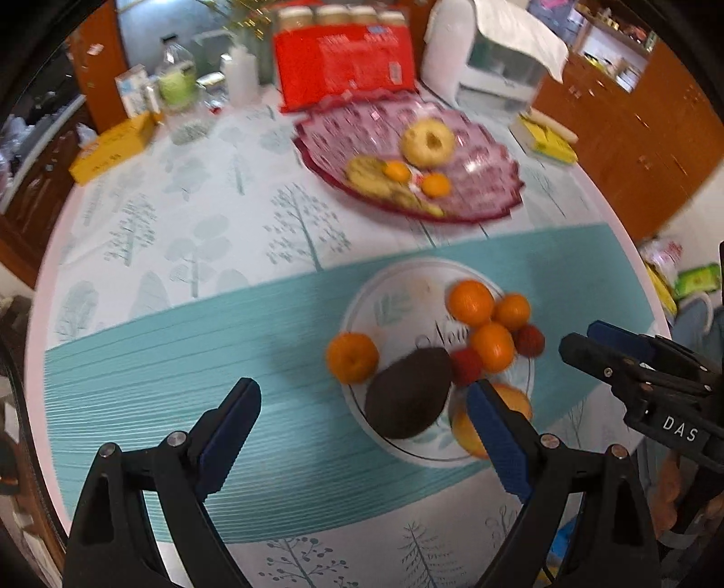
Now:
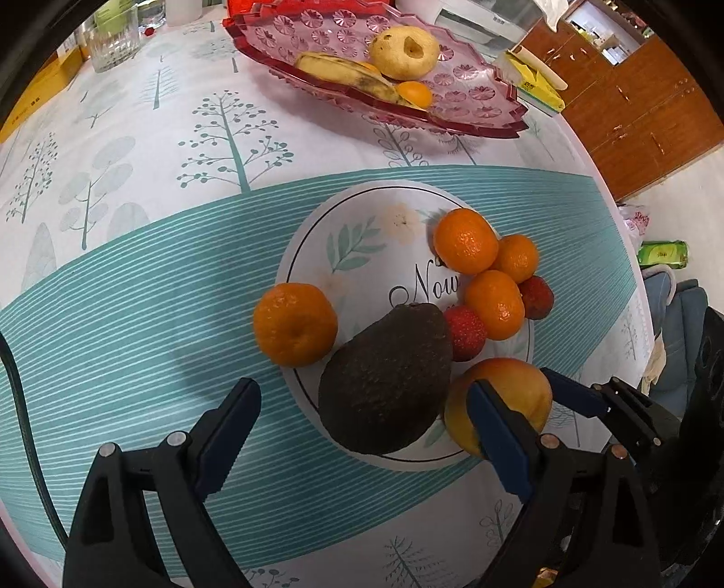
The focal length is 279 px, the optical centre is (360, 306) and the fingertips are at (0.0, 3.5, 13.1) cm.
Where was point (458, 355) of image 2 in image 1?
[461, 381]
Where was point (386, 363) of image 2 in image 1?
[405, 378]
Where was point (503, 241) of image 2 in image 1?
[501, 300]
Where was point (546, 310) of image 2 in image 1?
[538, 349]
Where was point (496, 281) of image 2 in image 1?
[491, 329]
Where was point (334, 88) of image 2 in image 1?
[374, 201]
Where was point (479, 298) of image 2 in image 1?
[478, 342]
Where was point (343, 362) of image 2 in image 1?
[380, 378]
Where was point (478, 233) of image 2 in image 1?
[477, 297]
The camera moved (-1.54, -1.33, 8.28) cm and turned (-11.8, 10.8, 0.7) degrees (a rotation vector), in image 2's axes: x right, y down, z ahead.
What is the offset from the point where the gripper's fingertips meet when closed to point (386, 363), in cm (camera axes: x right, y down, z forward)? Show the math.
Same point in image 1: (405, 378)
Lens distortion: small
Without the rotation = (405, 378) rotated by (11.8, -10.8, -0.7) degrees = (352, 318)
Parallax in y = 318 - 363 = -45 px
Pixels from centre = 318 - 306 = 12 px
Depth = (focal length * move down - pixels from centre * move ahead) / parallax = (279 * (-1.33) - 12 * 8.28) / (-45) = (-371.07 - 99.36) / (-45) = -470.43 / (-45) = 10.5 cm
Right of the camera = (x - centre x) * depth / focal length = (386 - 360) * 10.5 / 279 = 1.0 cm
Down from the camera = (y - centre y) * depth / focal length = (363 - 306) * 10.5 / 279 = 2.1 cm
From the fingertips = (right, down, depth) - fingertips = (1.0, 2.1, 10.5) - (0.0, 3.5, 13.1) = (1.0, -1.4, -2.6) cm
Is that point where the fingertips would close? no
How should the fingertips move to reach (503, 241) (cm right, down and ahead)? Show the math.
Same point in image 1: (501, 300)
Lens distortion: significant, but it mostly cancels in the depth
Without the rotation = (501, 300) rotated by (11.8, -10.8, -0.7) degrees = (442, 243)
Parallax in x = 442 - 503 = -61 px
Pixels from centre = 442 - 360 = 82 px
Depth = (focal length * move right - pixels from centre * move ahead) / parallax = (279 * (-1.54) - 82 * 8.28) / (-61) = (-429.66 - 678.96) / (-61) = -1108.62 / (-61) = 18.2 cm
Right of the camera: about 10.5 cm
Down from the camera: about -4.8 cm
From the fingertips = (right, down, depth) - fingertips = (10.5, -4.8, 18.2) - (0.0, 3.5, 13.1) = (10.5, -8.3, 5.1) cm
Is that point where the fingertips would close? no
